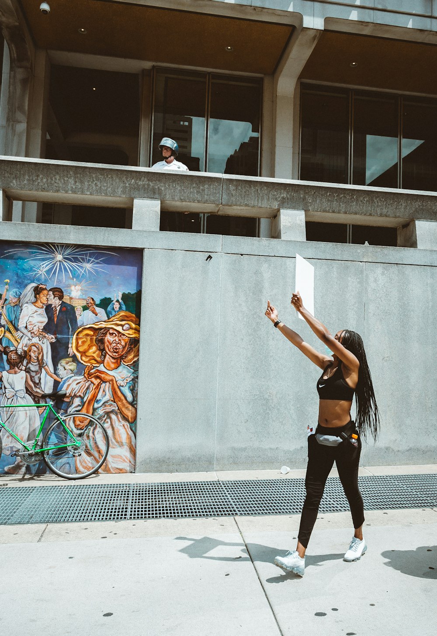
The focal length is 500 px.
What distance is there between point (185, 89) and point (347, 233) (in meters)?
4.79

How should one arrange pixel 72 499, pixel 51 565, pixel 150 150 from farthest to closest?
pixel 150 150 > pixel 72 499 > pixel 51 565

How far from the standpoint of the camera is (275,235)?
7.50 meters

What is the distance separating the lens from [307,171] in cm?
1135

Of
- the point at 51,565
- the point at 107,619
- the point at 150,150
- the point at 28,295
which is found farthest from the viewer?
the point at 150,150

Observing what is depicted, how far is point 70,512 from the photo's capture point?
16.8ft

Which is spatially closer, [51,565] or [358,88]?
[51,565]

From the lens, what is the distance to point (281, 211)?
7.37 meters

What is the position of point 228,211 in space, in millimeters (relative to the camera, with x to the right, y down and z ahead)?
(154, -1594, 7523)

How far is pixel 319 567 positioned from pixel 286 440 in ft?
9.71

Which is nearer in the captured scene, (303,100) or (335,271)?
(335,271)

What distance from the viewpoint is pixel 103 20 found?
9.52 meters

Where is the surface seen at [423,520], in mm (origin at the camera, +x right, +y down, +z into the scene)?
(2060, 2034, 5055)

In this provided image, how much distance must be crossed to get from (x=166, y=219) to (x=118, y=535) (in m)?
7.19

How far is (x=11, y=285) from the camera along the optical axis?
21.5 feet

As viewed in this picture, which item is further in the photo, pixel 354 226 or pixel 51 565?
pixel 354 226

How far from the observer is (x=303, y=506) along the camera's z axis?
3797mm

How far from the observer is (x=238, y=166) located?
10.9 m

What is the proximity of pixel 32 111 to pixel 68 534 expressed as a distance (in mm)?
8815

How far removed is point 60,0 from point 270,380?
777 centimetres

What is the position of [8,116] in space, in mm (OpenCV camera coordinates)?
(-4097, -3919, 9781)

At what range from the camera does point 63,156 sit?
36.7 feet

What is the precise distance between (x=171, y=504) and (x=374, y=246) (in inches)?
177
